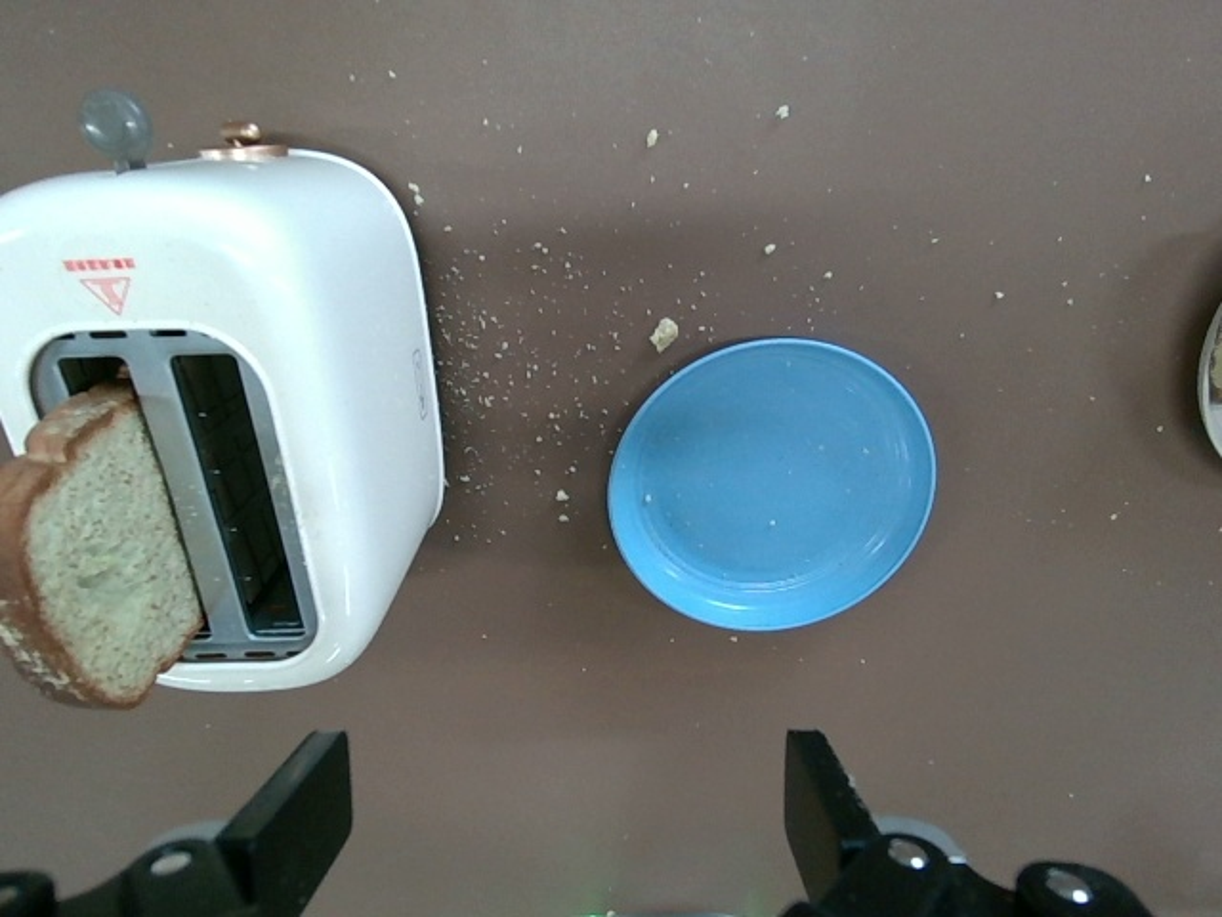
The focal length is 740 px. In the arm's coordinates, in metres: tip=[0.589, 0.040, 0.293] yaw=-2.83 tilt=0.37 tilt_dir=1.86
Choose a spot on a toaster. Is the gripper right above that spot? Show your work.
Toaster: pixel (239, 277)
Spot straight below the gripper: (600, 346)
Gap right in the picture ~ -0.119 m
Gap up in the picture ~ 0.077 m
Picture right, in the arm's axes = (cos(yaw), sin(yaw)) = (cos(-2.83), sin(-2.83)) = (-0.952, -0.307)
Picture up, in the arm's axes = (-sin(yaw), cos(yaw)) = (0.307, -0.952)
Move = gap right * picture right + gap up * picture up = -0.119 * (-0.952, -0.307) + 0.077 * (0.307, -0.952) = (0.137, -0.037) m
New position = tip + move = (0.589, 0.040) + (0.137, -0.037) = (0.726, 0.003) m
Length of the move = sqrt(0.137**2 + (-0.037)**2) = 0.142 m
Lined up (within 0.02 m)? 0.142 >= 0.02, so no
